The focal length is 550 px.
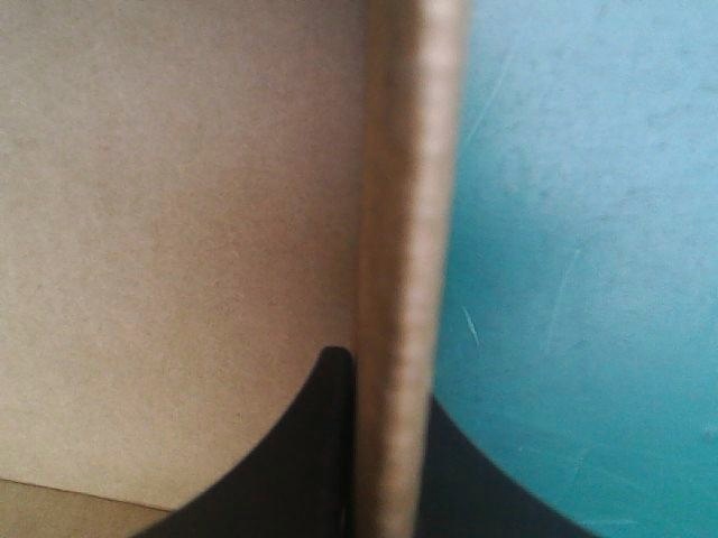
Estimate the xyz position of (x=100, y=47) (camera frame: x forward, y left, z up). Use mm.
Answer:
(160, 74, 56)

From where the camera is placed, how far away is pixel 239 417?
18.6 cm

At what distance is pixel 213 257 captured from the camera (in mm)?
175

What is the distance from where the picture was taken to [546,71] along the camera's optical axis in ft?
0.49

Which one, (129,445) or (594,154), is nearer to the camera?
(594,154)

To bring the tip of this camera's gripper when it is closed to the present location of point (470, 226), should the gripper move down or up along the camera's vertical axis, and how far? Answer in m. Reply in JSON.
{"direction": "up", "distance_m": 0.037}

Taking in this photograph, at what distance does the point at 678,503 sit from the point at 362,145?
0.15m

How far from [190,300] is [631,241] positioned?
13.3 centimetres

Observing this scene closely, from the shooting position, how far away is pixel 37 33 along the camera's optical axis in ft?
0.53

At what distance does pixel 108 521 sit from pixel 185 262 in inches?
4.01

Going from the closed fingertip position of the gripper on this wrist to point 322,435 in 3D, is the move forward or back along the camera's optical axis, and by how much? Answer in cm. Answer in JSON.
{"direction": "back", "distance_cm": 3.9}

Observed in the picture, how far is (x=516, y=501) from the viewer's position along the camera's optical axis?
0.07m

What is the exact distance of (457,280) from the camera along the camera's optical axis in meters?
0.17

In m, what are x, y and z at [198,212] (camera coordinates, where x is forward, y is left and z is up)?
(0.172, 0.049, 0.009)

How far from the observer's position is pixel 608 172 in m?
0.15

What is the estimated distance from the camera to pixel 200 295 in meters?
0.18

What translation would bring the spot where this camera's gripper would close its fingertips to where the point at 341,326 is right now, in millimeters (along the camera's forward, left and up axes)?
(52, 6, 6)

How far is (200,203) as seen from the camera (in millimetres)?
171

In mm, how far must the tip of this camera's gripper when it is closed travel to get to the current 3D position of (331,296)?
53

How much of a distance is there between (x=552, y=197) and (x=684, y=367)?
2.49 inches

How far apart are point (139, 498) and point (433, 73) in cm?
17.7

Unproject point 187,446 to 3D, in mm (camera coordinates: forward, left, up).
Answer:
(192, 58, -70)

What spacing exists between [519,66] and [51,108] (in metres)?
0.14

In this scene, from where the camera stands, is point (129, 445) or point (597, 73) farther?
point (129, 445)
